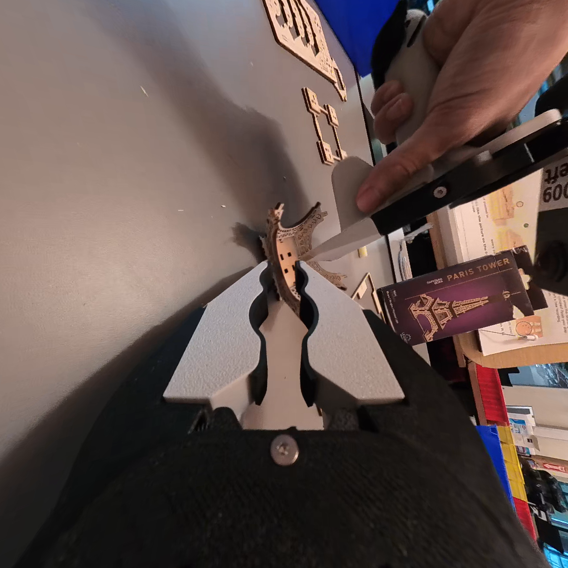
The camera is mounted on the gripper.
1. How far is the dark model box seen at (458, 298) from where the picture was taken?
33.4 cm
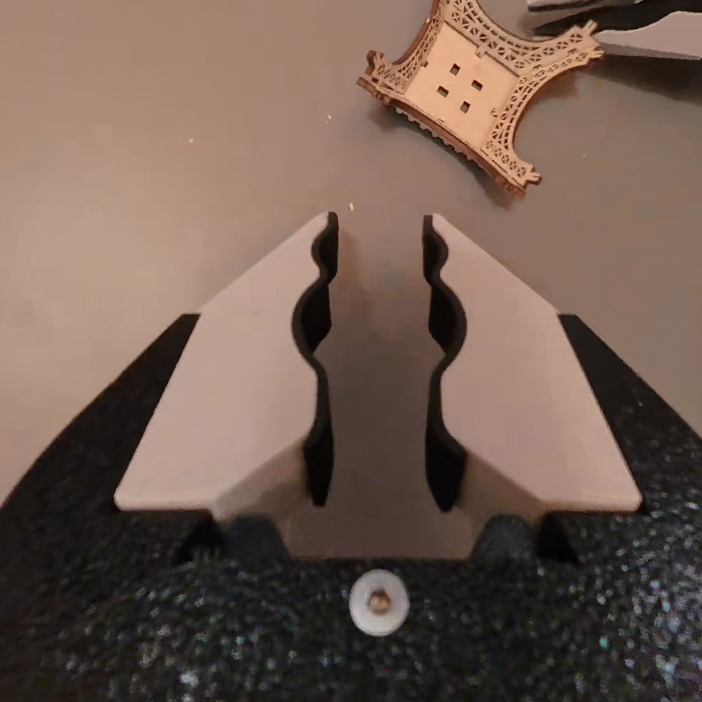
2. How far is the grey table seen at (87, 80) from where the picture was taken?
15.3 cm
